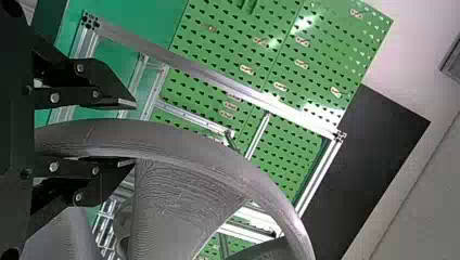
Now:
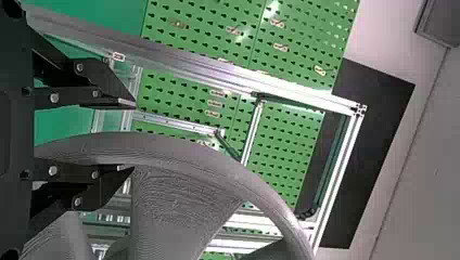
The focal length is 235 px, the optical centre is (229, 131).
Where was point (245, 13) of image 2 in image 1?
[274, 27]
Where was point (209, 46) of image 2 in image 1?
[235, 52]
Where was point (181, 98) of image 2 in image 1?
[201, 95]
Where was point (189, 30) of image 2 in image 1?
[219, 35]
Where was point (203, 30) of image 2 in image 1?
[232, 37]
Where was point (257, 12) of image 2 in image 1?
[285, 28]
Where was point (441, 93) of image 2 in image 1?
[456, 135]
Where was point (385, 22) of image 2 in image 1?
[410, 56]
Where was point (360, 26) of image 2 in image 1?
[384, 56]
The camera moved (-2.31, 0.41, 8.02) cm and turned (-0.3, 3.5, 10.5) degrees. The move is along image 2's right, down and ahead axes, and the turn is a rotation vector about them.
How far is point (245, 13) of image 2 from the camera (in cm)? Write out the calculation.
Match in image 1: (274, 27)
Lens distortion: small
Without the rotation = (274, 27) rotated by (0.3, -3.5, -10.5) degrees = (240, 21)
Shift in y = 21 - 13 = 8 px, too small to triangulate
Estimated depth ≈ 110.6 cm
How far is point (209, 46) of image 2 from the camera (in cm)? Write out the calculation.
Match in image 1: (235, 52)
Lens distortion: small
Without the rotation = (235, 52) rotated by (0.3, -3.5, -10.5) degrees = (206, 52)
Shift in y = 52 - 46 = 6 px, too small to triangulate
Estimated depth ≈ 108.9 cm
